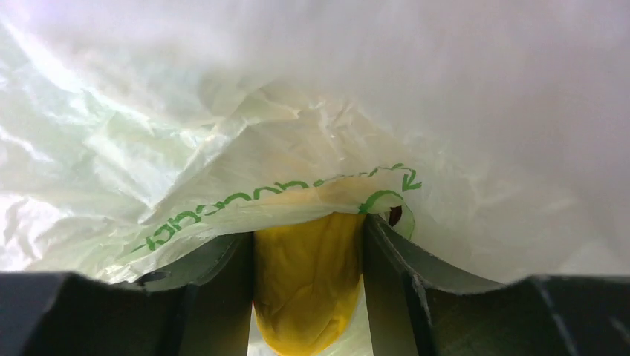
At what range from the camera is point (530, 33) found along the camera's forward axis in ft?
0.540

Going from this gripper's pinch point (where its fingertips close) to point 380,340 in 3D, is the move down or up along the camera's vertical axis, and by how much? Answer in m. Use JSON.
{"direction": "down", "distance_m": 0.030}

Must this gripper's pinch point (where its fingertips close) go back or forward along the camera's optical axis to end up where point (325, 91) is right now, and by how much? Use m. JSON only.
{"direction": "forward", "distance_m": 0.026}

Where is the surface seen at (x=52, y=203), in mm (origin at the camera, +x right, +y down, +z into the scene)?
(-151, 14, 184)

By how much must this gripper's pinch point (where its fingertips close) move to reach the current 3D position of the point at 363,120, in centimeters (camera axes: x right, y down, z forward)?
(2.8, -4.9, 2.2)

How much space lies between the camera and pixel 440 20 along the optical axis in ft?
0.562

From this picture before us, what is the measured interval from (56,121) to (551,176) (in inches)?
10.75

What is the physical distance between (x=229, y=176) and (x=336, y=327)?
3.24 inches

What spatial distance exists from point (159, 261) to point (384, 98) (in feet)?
0.484

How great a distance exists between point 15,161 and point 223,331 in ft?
0.632

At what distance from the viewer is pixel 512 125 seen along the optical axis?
0.542 ft

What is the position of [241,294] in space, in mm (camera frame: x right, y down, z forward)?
(-21, 33, 92)

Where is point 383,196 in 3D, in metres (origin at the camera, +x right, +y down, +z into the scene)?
(0.033, 0.008, 0.152)

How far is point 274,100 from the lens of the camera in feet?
0.584

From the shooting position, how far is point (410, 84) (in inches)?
6.72

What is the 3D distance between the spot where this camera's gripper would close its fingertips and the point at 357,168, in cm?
3.5

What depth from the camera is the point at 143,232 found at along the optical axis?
170mm

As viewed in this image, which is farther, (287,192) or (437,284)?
(287,192)

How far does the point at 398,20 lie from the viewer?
0.172 m

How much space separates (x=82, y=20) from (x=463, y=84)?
222 millimetres

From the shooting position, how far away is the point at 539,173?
161 millimetres

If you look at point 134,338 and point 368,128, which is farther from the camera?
point 368,128

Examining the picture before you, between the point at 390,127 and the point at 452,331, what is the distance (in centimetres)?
13.3

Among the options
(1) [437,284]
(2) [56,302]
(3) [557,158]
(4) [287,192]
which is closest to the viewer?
(2) [56,302]

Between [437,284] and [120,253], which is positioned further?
[120,253]

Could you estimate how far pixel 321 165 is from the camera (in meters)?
0.157

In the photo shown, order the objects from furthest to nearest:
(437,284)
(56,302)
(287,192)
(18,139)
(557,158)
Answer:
(18,139)
(557,158)
(287,192)
(437,284)
(56,302)
